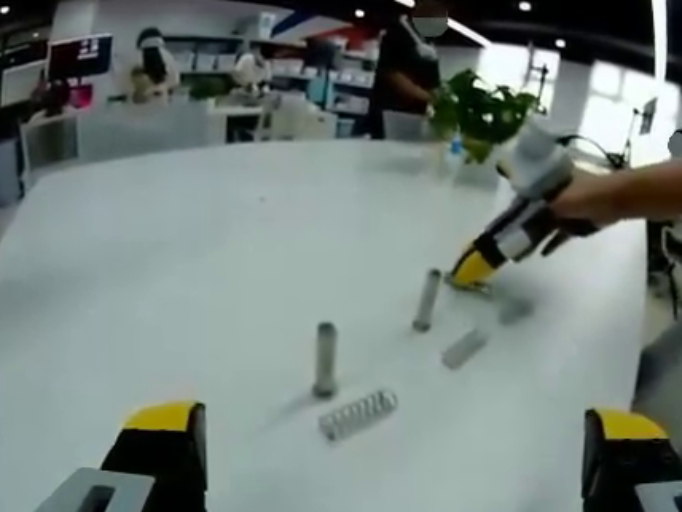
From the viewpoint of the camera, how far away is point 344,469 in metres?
0.167

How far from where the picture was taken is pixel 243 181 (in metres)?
0.685

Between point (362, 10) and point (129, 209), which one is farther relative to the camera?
point (362, 10)

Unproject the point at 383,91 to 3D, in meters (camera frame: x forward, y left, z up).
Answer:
(1.486, -0.178, 0.791)

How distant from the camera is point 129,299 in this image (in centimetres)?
28.8

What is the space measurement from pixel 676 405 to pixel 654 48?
4.964m

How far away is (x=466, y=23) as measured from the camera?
13.475ft

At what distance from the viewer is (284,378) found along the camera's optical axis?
231 millimetres

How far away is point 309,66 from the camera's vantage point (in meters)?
3.792

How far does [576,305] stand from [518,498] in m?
0.284

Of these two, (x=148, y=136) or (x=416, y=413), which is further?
(x=148, y=136)

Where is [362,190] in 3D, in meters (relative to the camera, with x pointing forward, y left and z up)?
(0.692, -0.043, 0.135)

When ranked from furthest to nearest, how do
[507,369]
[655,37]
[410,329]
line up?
1. [655,37]
2. [410,329]
3. [507,369]

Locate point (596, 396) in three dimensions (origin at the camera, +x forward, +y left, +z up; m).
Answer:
(0.206, -0.209, -0.122)

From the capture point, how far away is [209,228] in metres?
0.452

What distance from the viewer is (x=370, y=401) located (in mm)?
212

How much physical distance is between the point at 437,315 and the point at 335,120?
3.367m

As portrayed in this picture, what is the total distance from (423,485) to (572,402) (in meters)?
0.147

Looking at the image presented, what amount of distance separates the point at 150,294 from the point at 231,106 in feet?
10.480

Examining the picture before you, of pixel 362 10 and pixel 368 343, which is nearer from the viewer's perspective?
pixel 368 343

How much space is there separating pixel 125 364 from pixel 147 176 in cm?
61.7

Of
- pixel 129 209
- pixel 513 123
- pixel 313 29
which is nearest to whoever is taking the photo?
pixel 129 209

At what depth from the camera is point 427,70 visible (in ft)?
4.655
